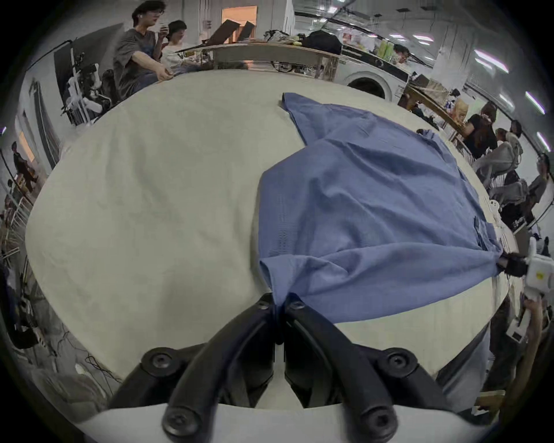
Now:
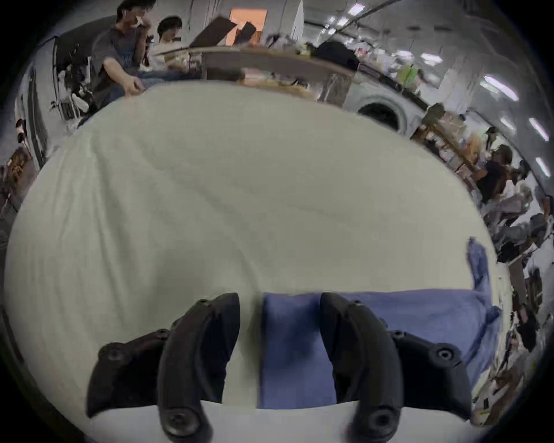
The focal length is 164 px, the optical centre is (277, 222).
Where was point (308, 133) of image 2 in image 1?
[300, 81]
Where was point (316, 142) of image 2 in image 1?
[305, 83]
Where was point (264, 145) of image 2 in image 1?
[279, 83]
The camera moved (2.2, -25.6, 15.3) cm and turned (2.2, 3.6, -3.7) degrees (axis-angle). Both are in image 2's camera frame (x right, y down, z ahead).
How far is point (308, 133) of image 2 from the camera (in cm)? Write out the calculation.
In image 1: (300, 81)
Lens distortion: too large to triangulate
Estimated depth ≈ 23.3 cm
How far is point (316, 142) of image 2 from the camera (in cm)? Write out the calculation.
In image 1: (305, 83)
Lens distortion: too large to triangulate
Estimated depth ≈ 22.0 cm
